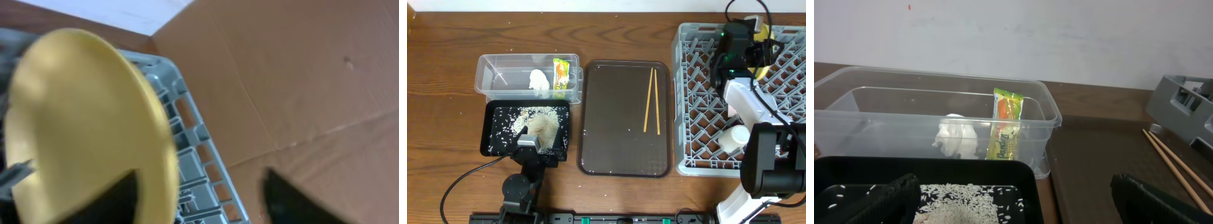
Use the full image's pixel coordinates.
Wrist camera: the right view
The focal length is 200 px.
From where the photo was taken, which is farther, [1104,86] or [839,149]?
[1104,86]

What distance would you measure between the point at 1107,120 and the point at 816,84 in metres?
0.507

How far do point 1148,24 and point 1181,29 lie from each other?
0.339 feet

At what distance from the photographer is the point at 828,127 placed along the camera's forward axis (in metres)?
0.225

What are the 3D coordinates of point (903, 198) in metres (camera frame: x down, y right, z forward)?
(0.037, -0.048, 0.086)

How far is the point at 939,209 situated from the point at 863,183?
0.349 feet

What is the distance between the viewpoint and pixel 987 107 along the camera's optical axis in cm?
37.0

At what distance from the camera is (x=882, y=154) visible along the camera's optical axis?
0.846 ft

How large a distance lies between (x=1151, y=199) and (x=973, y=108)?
1.076 ft

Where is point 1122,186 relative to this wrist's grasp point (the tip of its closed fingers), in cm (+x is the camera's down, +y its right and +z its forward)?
(-0.3, 4.6, -1.1)

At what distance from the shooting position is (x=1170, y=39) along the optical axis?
0.576m

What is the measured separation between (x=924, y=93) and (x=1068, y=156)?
0.885 feet

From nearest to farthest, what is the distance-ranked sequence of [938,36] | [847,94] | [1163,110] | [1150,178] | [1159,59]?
[847,94] < [1150,178] < [1163,110] < [938,36] < [1159,59]

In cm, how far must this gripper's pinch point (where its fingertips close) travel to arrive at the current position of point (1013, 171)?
18.4

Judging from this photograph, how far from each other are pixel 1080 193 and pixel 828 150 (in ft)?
1.098

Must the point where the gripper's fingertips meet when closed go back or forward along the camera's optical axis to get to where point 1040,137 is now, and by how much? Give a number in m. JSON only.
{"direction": "forward", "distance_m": 0.172}

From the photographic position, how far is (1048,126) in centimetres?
25.2

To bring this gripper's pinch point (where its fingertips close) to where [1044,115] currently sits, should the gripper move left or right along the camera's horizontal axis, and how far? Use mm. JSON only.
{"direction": "right", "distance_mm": 46}

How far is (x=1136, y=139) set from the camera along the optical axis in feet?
1.368

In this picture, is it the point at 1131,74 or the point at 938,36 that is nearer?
the point at 938,36

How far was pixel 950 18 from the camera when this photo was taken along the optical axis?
19.94 inches

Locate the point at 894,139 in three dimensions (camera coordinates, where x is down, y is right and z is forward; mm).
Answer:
(33, -146, 244)

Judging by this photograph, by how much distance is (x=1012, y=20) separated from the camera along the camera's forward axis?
0.520 metres

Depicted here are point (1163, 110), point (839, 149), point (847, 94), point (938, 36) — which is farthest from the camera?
point (938, 36)

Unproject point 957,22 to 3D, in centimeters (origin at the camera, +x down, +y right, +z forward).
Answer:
(-23.0, -14.6, 51.2)

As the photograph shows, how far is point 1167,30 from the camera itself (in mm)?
562

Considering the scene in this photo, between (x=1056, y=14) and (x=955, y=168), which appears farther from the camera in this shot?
(x=1056, y=14)
